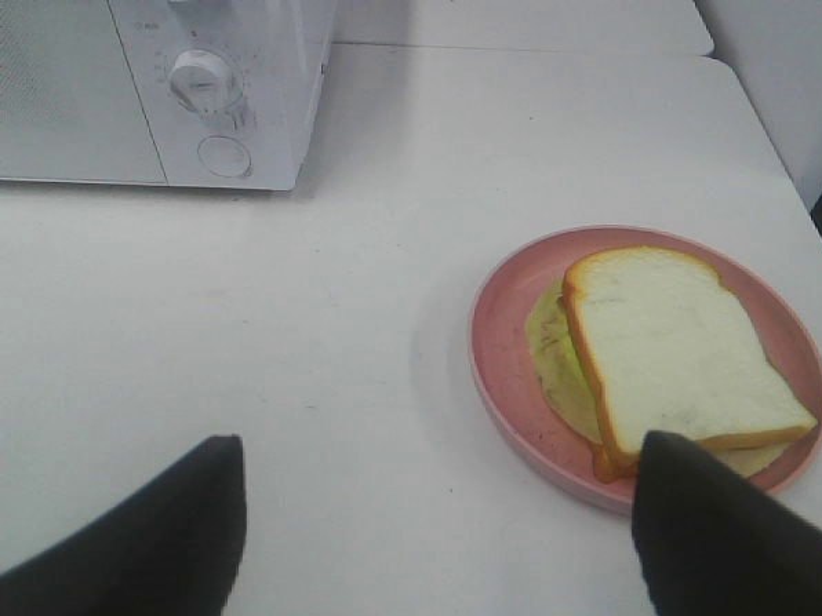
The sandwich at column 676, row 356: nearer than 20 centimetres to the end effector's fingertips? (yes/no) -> no
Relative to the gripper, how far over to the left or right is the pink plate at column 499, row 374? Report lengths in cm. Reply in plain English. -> I need to move sideways to line up with the pink plate at column 499, row 374, and the move is 4 centimetres to the right.
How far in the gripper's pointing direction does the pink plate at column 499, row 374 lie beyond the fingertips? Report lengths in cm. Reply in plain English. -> In the gripper's forward direction, the gap from the tips to the pink plate at column 499, row 374 measures 27 centimetres.
